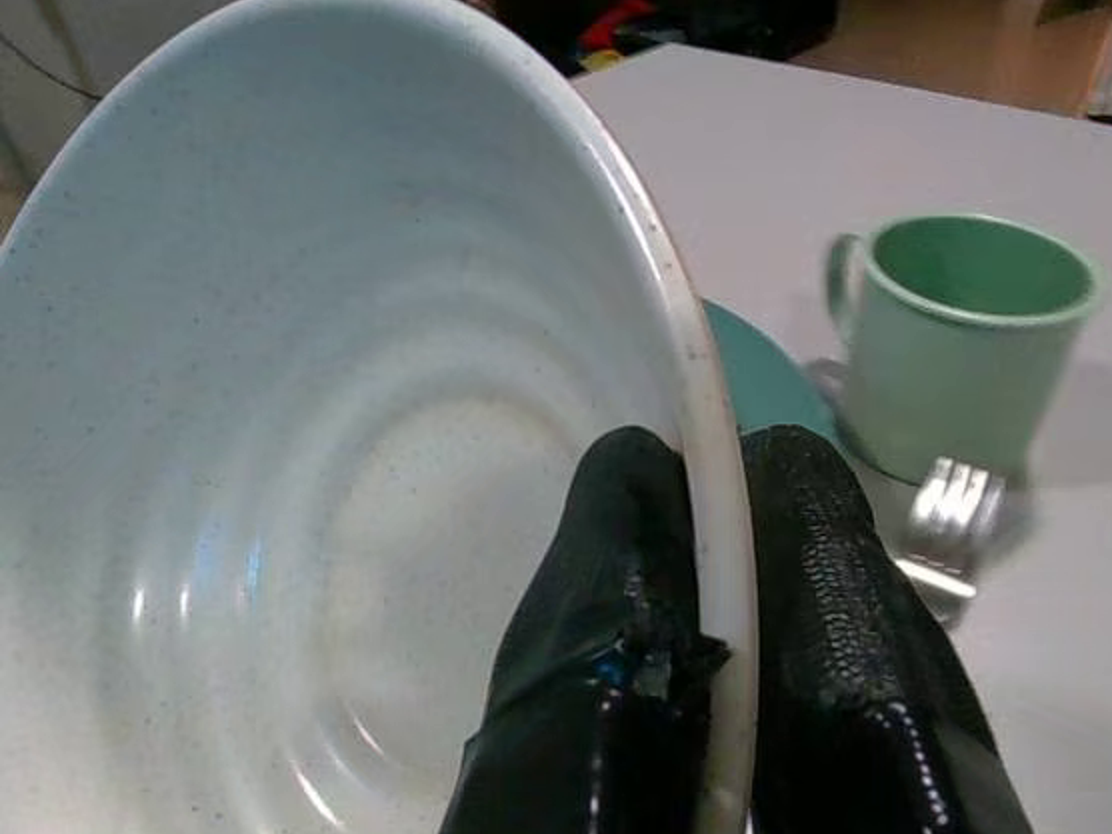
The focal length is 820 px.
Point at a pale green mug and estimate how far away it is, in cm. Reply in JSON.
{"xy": [949, 383], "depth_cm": 28.9}
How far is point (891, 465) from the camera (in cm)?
32.0
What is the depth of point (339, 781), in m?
0.135
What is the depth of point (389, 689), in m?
0.135
